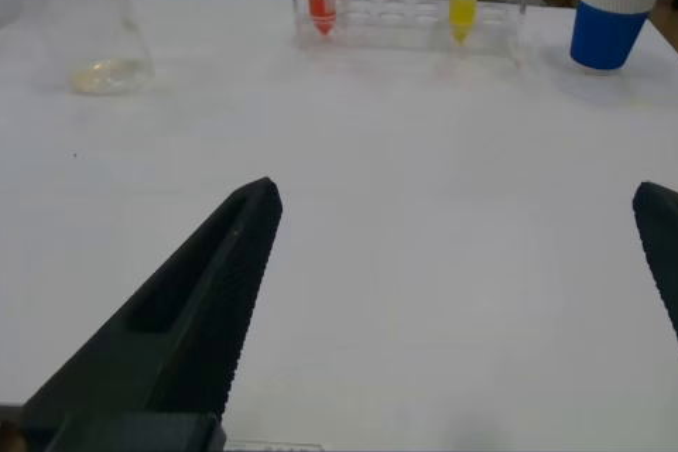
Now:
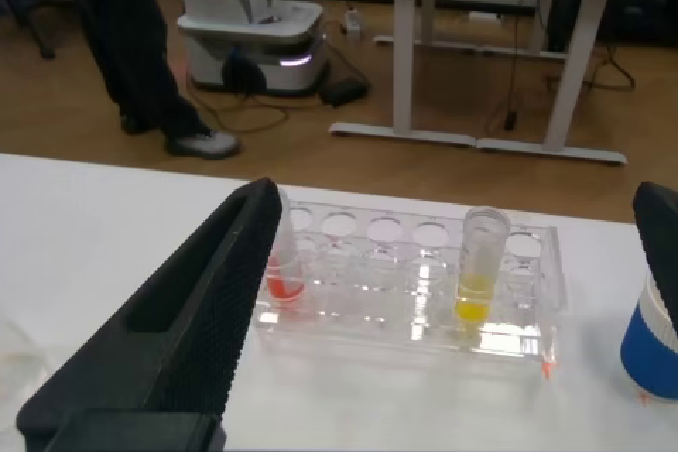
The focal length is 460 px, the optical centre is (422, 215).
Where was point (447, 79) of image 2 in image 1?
hidden
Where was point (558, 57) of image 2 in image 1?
hidden
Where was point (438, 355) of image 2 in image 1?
[438, 60]
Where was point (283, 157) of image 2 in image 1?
hidden
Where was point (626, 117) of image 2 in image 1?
hidden
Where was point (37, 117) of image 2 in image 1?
hidden
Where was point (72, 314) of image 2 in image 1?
[155, 48]
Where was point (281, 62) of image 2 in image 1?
hidden
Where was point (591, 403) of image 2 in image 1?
[550, 76]
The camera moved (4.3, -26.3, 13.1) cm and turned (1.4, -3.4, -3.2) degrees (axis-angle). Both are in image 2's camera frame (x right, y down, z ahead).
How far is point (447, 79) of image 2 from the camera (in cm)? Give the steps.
In image 1: hidden, so can't triangulate
Estimated depth ≈ 226.0 cm
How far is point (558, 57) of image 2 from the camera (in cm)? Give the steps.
In image 1: hidden, so can't triangulate
Estimated depth ≈ 249.3 cm
